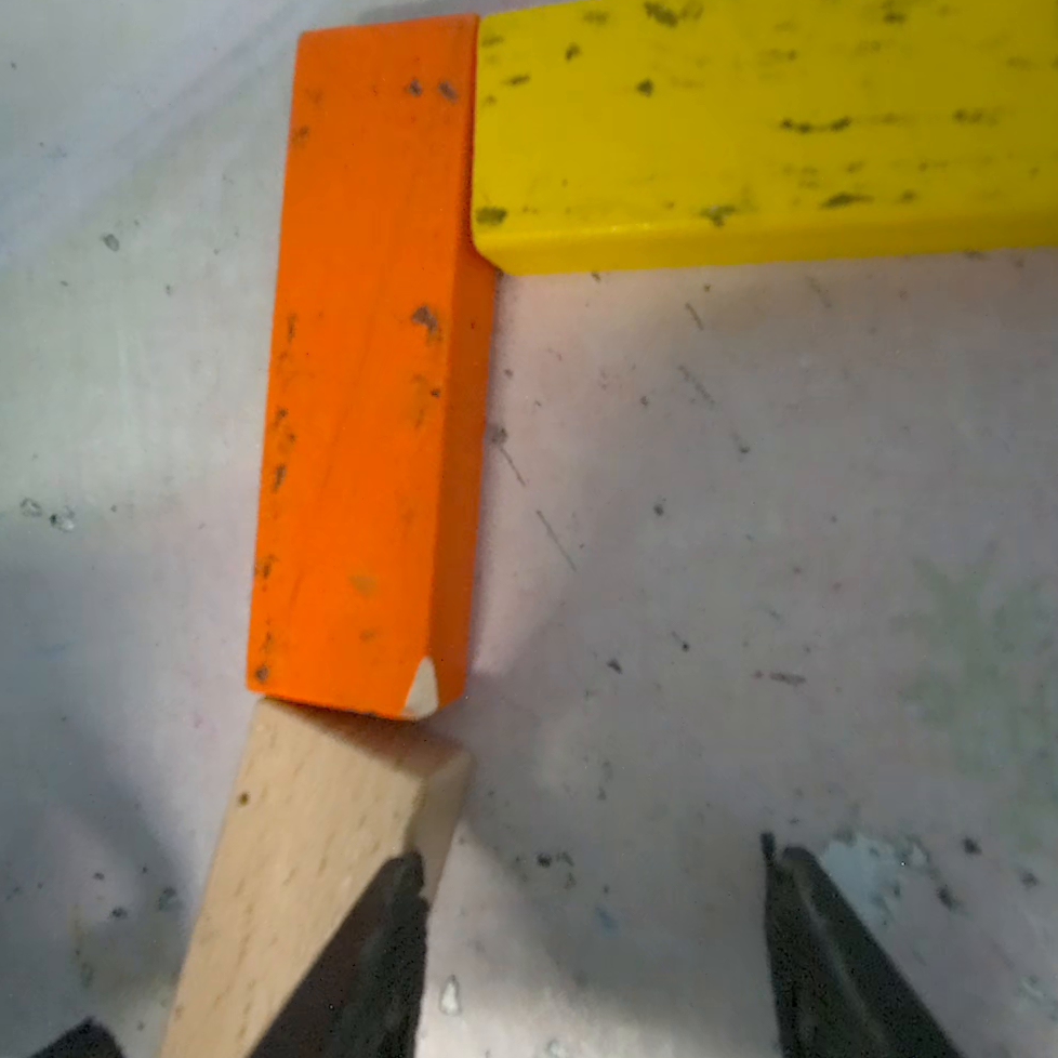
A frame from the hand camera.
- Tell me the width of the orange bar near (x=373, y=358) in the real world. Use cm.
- 3.1 cm
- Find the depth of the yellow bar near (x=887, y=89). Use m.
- 0.082 m
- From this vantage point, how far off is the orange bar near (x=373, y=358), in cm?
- 9.8 cm
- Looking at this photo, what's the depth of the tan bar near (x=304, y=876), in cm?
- 9.9 cm
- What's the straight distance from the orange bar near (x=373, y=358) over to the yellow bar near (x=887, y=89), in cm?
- 6.9 cm
